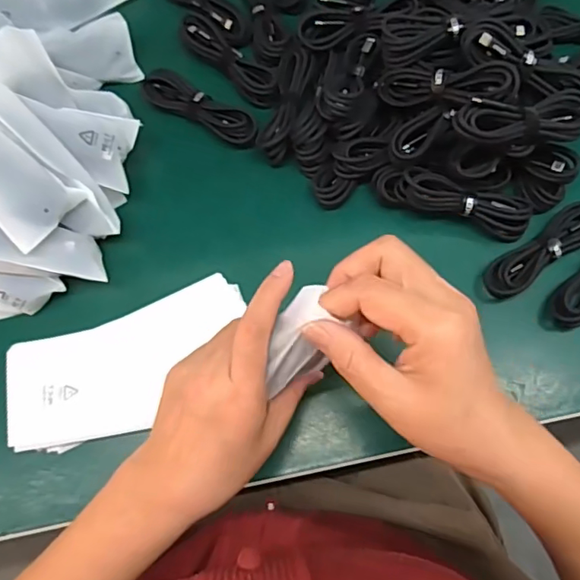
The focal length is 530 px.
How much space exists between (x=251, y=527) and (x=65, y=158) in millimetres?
308

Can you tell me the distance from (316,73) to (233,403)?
0.308 meters

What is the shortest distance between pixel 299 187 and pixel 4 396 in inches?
11.08

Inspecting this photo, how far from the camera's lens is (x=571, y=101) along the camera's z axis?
380mm

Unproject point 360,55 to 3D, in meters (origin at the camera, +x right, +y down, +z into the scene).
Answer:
(0.062, -0.202, 0.448)

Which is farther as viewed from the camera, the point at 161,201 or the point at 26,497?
the point at 161,201

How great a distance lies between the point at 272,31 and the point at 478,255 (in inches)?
10.97

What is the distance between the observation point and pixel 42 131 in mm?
412

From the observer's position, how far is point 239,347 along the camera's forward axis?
29.5 cm

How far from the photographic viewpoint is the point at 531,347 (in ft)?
1.323

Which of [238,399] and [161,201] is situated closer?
[238,399]

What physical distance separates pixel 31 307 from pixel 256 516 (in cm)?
23.5

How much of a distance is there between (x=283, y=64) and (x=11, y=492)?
40.5 centimetres

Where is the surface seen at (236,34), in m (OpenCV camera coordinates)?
(-0.048, -0.236, 0.490)

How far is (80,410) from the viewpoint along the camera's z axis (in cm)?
41.4

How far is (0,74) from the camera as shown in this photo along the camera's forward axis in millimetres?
428

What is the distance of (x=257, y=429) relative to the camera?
30.5 cm

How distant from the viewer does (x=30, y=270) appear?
1.369 ft

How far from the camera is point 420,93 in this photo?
1.363 feet

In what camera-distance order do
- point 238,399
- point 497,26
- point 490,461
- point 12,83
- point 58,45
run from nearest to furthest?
1. point 490,461
2. point 238,399
3. point 497,26
4. point 12,83
5. point 58,45

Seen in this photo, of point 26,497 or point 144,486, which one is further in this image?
point 26,497

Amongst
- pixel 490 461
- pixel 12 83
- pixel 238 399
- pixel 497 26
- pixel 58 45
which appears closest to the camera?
pixel 490 461

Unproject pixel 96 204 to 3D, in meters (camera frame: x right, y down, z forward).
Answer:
(-0.150, -0.067, 0.428)
